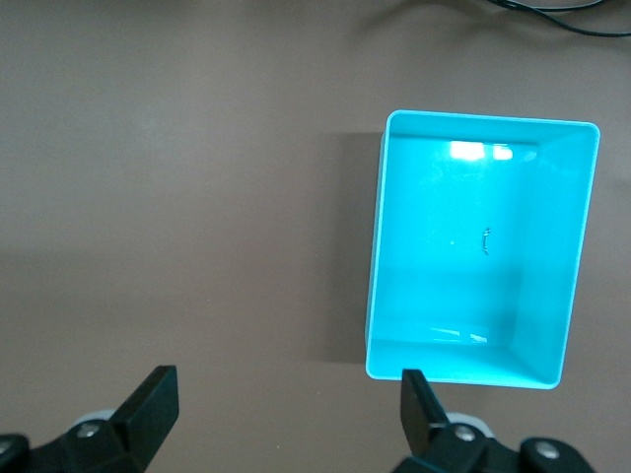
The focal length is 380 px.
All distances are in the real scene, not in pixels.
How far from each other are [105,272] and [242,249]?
0.21 metres

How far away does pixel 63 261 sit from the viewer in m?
0.55

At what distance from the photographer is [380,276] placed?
55.0 cm

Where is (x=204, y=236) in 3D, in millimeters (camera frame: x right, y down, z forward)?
(-162, -1, 547)

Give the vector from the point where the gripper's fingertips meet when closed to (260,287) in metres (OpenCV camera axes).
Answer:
(-0.072, 0.012, 0.391)

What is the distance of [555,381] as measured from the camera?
0.45m

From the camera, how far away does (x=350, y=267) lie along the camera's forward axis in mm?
549

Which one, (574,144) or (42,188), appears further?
(42,188)

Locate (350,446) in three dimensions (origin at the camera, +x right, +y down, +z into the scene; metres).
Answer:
(0.050, 0.323, 0.586)

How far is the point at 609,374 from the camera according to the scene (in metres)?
0.56

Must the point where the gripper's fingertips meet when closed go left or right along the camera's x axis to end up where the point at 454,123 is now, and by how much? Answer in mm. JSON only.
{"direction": "right", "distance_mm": 172}

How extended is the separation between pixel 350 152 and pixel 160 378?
44.0 centimetres

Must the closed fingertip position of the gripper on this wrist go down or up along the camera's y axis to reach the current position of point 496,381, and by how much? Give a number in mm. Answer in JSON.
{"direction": "down", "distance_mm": 114}

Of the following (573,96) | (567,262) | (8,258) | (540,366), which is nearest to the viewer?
(567,262)

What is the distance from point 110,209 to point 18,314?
0.718 ft

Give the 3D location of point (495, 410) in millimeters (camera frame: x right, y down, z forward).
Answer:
(270, 262, 575)

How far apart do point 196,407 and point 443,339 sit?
38.7cm

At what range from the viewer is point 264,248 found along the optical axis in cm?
54.8

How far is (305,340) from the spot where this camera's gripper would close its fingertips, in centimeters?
41.1

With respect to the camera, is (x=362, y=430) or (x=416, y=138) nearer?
(x=416, y=138)

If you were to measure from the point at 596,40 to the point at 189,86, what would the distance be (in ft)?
1.81

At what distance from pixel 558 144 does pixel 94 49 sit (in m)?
0.63

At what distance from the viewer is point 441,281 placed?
0.55 m

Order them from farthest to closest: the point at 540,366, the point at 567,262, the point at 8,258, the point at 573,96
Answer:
the point at 8,258 > the point at 573,96 > the point at 540,366 > the point at 567,262

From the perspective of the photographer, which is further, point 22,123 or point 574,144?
point 22,123

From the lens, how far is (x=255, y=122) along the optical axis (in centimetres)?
52.6

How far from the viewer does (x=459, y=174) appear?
53.0 cm
